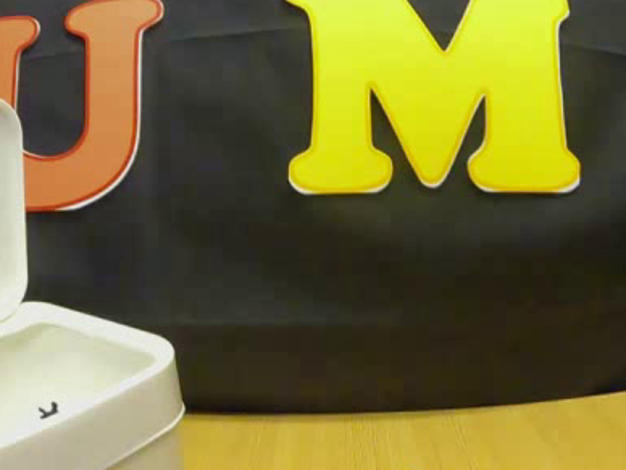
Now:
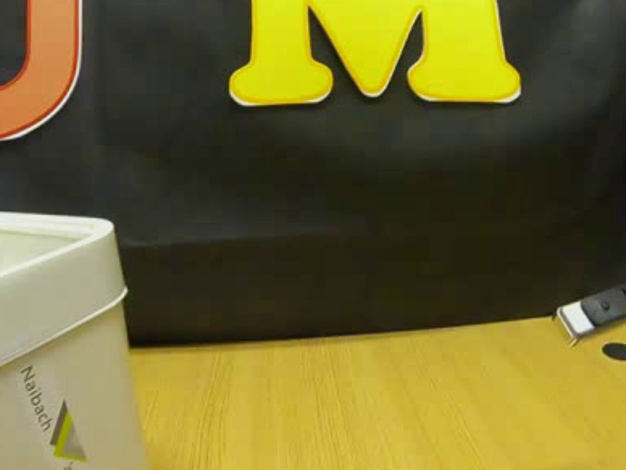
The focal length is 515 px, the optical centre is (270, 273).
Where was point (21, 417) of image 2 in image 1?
out of view
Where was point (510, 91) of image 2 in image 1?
[570, 180]
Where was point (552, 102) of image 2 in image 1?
[611, 189]
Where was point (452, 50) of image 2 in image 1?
[514, 138]
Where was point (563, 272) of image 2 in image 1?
[609, 355]
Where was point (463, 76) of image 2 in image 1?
[524, 166]
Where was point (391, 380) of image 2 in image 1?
[429, 462]
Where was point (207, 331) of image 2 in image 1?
[254, 402]
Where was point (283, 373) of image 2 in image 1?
[325, 450]
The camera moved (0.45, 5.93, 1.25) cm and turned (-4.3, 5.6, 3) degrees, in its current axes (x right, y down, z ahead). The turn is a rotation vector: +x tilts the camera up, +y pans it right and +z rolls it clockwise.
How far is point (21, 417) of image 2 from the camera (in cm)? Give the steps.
Match in image 1: out of view, so can't triangulate
Depth by eye ≈ 20.8 cm
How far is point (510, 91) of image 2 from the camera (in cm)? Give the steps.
Match in image 1: (570, 180)
Lens distortion: too large to triangulate
Depth by eye ≈ 51.9 cm
